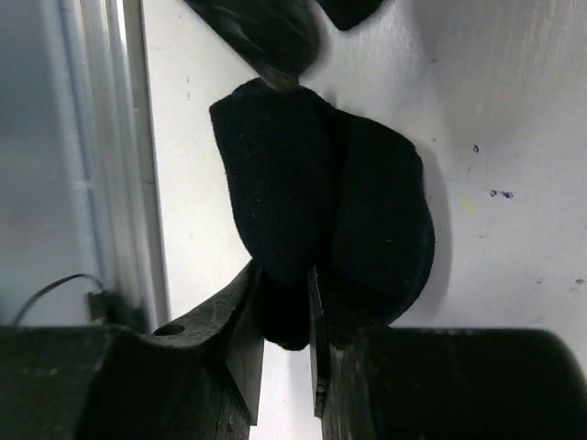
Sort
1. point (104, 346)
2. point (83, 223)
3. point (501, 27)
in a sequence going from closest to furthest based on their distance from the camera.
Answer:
point (104, 346) → point (501, 27) → point (83, 223)

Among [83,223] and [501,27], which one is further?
[83,223]

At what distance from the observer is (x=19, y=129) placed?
312 mm

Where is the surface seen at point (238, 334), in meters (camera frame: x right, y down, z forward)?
(-0.013, 0.025, 0.077)

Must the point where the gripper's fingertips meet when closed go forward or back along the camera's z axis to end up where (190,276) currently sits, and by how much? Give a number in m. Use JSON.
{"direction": "forward", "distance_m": 0.068}

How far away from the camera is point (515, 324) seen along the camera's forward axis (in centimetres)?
11.8

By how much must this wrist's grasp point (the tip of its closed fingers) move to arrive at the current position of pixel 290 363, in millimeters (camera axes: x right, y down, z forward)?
(0, 56, 35)

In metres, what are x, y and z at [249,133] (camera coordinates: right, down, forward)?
(-0.017, -0.028, 0.120)

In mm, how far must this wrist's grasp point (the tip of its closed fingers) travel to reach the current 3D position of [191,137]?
89

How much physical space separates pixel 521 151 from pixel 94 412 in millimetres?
118

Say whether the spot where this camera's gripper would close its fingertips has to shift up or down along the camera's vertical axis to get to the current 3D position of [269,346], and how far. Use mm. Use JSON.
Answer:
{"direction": "down", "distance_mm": 50}

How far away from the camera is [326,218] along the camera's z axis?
12.1 centimetres

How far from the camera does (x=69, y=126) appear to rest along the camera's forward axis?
25.6 cm

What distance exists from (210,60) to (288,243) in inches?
4.02

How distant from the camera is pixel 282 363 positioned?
0.188 m

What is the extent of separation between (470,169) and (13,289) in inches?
20.67

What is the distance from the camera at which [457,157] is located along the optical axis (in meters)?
0.117

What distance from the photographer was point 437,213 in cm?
12.4

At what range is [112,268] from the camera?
26.9cm

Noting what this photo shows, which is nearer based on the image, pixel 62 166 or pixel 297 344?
pixel 297 344

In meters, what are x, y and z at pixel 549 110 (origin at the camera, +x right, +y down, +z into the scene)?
(0.070, -0.030, 0.100)

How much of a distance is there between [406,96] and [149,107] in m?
0.148

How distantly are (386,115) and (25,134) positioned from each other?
1.064 feet

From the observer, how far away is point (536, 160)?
10.4 centimetres

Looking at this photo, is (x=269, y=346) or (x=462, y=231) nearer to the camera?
(x=462, y=231)

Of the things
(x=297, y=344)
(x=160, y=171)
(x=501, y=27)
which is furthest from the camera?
(x=160, y=171)
